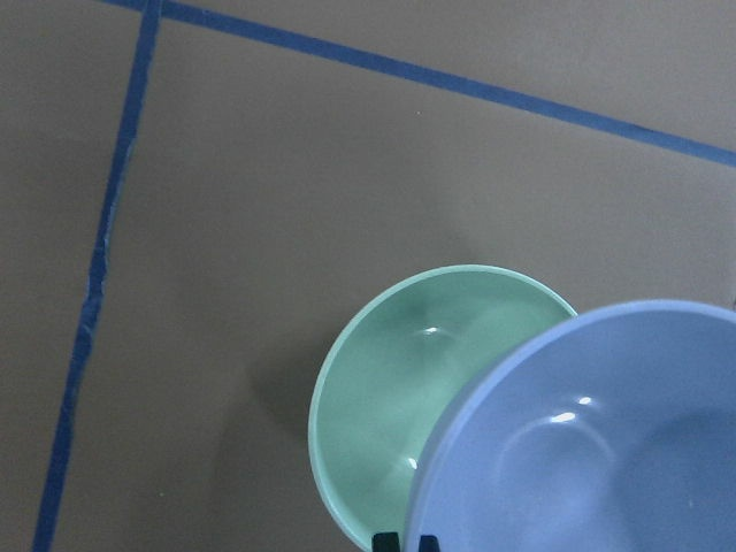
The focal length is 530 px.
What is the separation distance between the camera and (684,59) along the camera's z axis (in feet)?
1.134

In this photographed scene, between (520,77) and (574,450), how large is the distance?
0.226 m

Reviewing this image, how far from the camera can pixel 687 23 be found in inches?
13.59

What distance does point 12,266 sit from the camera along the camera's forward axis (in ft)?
0.939

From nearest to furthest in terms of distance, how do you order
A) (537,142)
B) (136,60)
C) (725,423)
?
(725,423)
(136,60)
(537,142)

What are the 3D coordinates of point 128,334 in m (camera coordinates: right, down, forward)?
(-0.134, 0.031, 0.298)

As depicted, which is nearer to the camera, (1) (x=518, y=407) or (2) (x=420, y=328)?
(1) (x=518, y=407)

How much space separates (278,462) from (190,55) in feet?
0.780

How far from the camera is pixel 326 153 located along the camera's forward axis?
0.311m

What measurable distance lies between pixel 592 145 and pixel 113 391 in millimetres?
323

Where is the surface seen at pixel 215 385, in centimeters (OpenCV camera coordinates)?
(-8.8, 6.2, 30.7)

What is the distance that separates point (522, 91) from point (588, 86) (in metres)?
0.044

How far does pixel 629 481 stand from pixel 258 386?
7.73 inches

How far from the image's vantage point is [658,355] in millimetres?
190

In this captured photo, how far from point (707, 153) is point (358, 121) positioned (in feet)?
0.766

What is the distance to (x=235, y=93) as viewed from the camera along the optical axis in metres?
0.301

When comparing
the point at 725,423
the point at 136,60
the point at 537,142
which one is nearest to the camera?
the point at 725,423

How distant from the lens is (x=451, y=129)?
1.059ft

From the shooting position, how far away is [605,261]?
34.3 centimetres

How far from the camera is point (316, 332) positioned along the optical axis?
315 millimetres

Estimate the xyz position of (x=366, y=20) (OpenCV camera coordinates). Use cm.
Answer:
(-0.1, -15.1, 31.1)

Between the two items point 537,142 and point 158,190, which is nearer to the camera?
point 158,190

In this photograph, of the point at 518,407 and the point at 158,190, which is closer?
the point at 518,407
